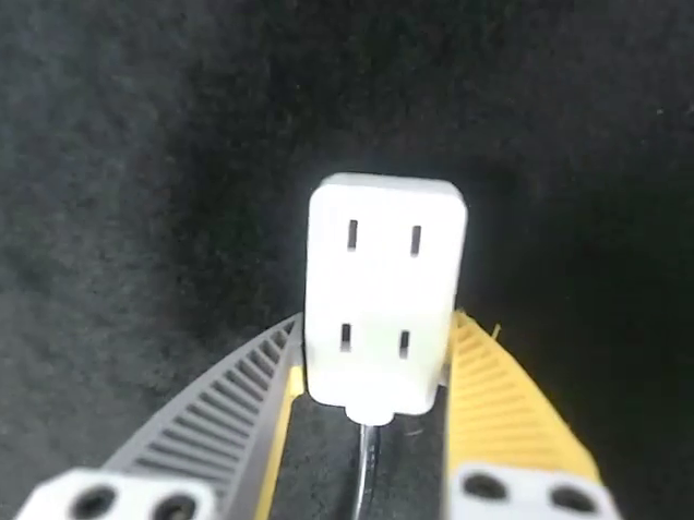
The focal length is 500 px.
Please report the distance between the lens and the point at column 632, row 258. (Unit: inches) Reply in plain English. Around 4.8 inches.
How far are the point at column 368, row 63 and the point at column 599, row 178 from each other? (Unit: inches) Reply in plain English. My estimate is 2.4 inches.
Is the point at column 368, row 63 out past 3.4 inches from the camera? yes
